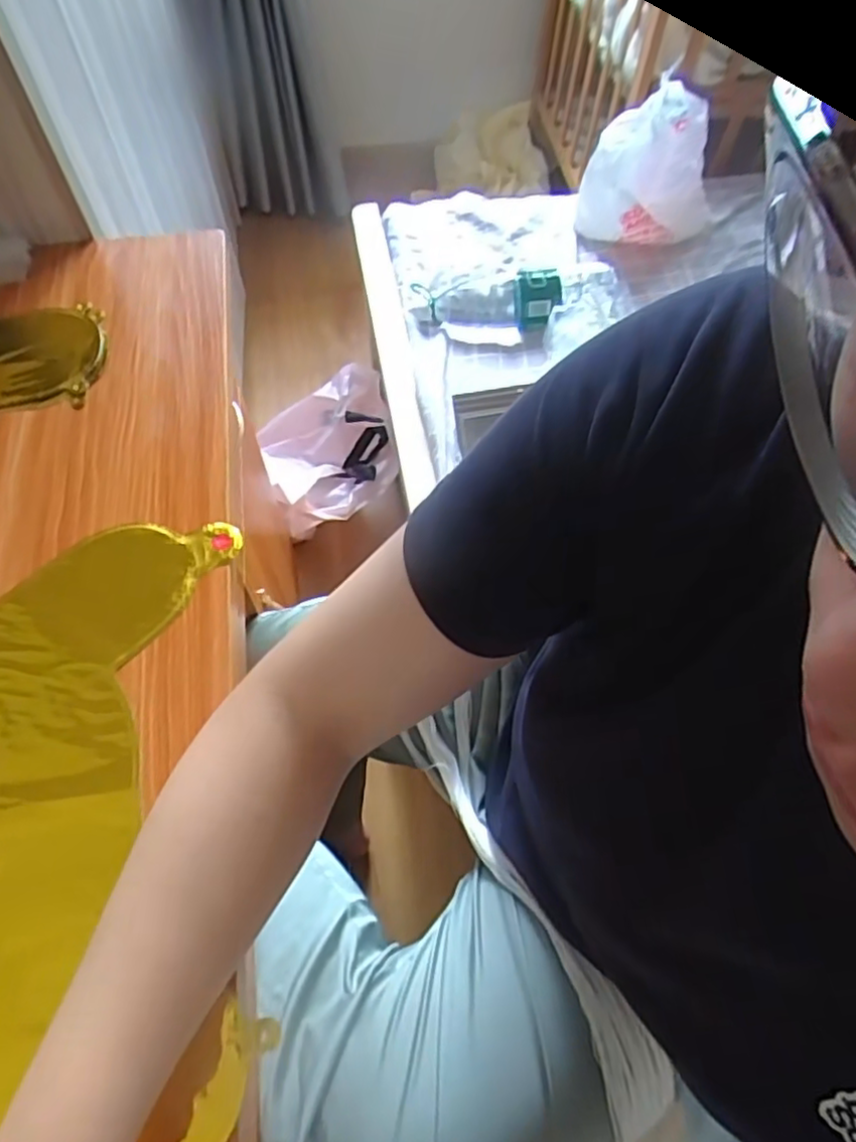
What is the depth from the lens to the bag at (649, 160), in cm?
112.1
